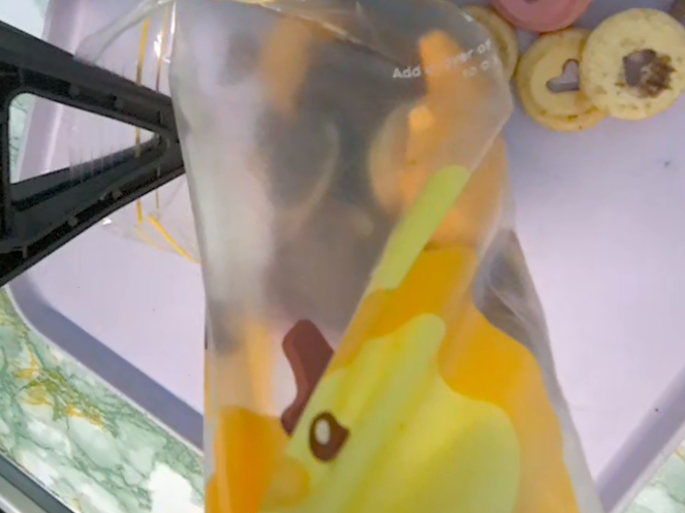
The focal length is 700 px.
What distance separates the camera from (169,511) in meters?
0.352

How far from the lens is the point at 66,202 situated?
0.190 meters

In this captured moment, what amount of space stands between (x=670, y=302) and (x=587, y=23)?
0.290 ft

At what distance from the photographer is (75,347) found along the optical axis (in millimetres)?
325

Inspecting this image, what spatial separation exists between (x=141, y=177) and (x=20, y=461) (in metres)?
0.249

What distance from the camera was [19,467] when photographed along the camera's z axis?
0.383 metres

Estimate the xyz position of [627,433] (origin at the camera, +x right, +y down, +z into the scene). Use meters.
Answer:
(0.095, 0.055, 0.263)

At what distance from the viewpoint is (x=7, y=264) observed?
0.180 m

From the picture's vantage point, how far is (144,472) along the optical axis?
13.77 inches

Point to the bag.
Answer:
[363, 225]

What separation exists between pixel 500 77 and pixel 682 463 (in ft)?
0.470

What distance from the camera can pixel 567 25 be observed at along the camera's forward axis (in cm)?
22.0

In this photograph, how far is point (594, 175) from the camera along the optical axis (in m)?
0.237

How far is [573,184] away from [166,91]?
5.28 inches

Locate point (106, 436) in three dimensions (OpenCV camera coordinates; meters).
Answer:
(-0.122, 0.086, 0.352)
